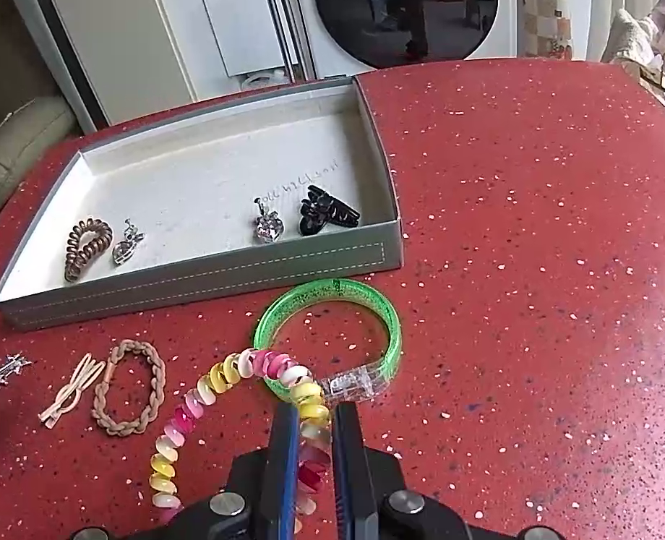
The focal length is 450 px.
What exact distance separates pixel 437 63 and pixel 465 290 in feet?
1.07

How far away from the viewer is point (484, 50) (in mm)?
1106

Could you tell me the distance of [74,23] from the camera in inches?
31.38

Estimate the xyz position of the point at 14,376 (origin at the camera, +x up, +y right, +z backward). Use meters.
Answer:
(-0.071, -0.223, -0.248)

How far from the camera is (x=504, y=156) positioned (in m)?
0.32

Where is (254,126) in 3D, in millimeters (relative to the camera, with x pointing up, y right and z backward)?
(135, -71, -395)

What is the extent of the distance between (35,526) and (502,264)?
303 mm

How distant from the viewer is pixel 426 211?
28.5 cm

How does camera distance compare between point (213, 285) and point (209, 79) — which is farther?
point (209, 79)

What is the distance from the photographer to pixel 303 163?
33.9cm

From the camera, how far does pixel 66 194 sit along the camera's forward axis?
36.5cm

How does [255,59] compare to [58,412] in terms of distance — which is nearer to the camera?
[58,412]

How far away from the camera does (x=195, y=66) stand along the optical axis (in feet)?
3.29

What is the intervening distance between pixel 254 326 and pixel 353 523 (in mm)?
184

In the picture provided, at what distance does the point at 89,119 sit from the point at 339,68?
27.61 inches

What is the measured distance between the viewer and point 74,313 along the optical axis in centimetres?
26.2

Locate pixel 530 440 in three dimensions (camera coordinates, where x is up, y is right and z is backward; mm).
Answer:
(-74, 89, -173)

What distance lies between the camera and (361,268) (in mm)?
251

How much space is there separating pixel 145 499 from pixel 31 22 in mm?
1150

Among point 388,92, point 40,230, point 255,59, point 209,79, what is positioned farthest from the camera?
point 255,59

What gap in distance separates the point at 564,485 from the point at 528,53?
1325 millimetres

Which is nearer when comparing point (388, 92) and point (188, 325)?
point (188, 325)

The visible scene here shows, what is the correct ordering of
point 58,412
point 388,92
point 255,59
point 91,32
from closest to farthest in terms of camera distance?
point 58,412 < point 388,92 < point 91,32 < point 255,59
